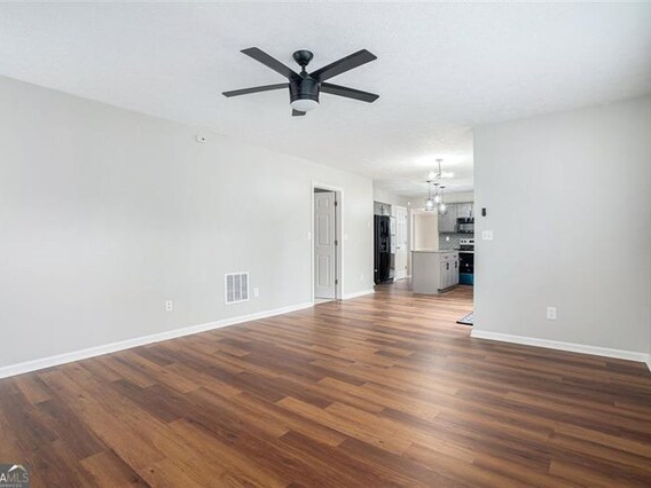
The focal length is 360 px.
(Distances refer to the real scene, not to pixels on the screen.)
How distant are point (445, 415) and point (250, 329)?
111 inches

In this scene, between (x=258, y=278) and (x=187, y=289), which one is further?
(x=258, y=278)

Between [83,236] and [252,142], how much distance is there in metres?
2.41

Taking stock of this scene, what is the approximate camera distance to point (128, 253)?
3.74 m

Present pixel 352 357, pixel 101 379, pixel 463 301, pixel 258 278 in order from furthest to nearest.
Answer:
pixel 463 301
pixel 258 278
pixel 352 357
pixel 101 379

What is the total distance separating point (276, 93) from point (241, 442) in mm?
2808

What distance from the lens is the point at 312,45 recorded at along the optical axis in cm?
242

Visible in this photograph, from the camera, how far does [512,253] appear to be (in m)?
3.99

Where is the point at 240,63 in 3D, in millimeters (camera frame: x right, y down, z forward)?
(-643, -1361, 2695)

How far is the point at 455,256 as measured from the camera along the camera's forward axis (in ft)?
28.5

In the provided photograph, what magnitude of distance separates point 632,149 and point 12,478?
509 centimetres

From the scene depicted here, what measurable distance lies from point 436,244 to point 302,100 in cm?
970

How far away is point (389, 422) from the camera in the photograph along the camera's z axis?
7.24 ft

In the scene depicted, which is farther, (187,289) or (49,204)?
(187,289)

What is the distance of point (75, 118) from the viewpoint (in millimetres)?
3352

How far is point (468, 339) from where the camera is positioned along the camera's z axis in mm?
4035

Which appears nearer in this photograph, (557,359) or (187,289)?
(557,359)

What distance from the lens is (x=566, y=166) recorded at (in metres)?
3.66

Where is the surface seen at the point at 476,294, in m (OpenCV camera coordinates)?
(1.77, 0.60, 4.21)

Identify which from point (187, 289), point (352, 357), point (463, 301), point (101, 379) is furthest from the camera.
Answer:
point (463, 301)

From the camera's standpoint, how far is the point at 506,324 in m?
4.03

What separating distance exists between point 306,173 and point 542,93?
11.8 ft

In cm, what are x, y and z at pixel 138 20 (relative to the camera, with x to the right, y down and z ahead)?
(-114, -137, 218)
